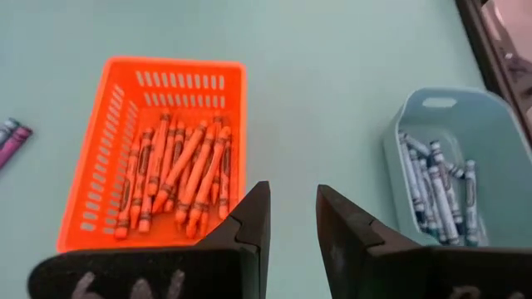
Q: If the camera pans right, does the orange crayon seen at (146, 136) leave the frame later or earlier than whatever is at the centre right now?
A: earlier
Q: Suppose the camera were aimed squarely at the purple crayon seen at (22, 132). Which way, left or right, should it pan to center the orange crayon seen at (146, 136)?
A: right
